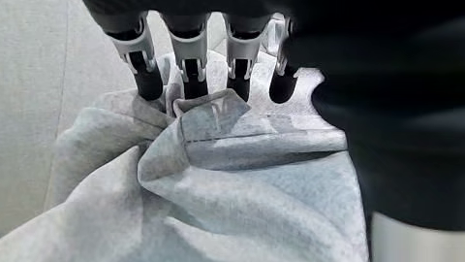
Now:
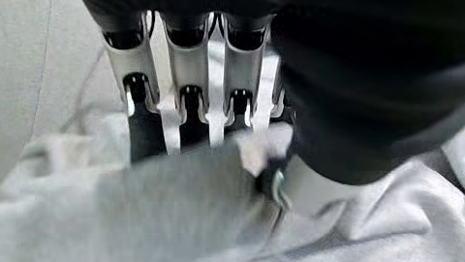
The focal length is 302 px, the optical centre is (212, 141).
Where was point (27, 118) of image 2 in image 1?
[45, 161]
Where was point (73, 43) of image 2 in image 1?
[88, 83]
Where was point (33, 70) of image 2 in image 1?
[50, 113]
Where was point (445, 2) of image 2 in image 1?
on the gripper
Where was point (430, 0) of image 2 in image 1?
on the gripper
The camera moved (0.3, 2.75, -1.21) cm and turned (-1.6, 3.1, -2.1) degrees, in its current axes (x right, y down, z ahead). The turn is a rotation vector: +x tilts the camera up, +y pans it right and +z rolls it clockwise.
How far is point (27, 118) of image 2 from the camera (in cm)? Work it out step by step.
Same point in image 1: (45, 161)
Lens distortion: small
Without the rotation = (45, 161) rotated by (1.6, -3.1, 2.1) degrees = (23, 146)
Parallax in y = 146 - 118 = 28 px
Pixels from centre = 146 - 141 = 5 px
Depth = (focal length · move down - pixels from centre · move ahead) / parallax = (302 · 2.75 - 5 · (-1.21)) / 28 = (830.5 - (-6.05)) / 28 = 836.55 / 28 = 29.9 cm
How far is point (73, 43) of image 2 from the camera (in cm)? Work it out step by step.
Same point in image 1: (88, 83)
Lens distortion: small
Without the rotation = (88, 83) rotated by (1.6, -3.1, 2.1) degrees = (70, 68)
Parallax in y = 68 - 43 = 25 px
Pixels from centre = 68 - 141 = -73 px
Depth = (focal length · move down - pixels from centre · move ahead) / parallax = (302 · 2.75 - (-73) · (-1.21)) / 25 = (830.5 - 88.33) / 25 = 742.17 / 25 = 29.7 cm
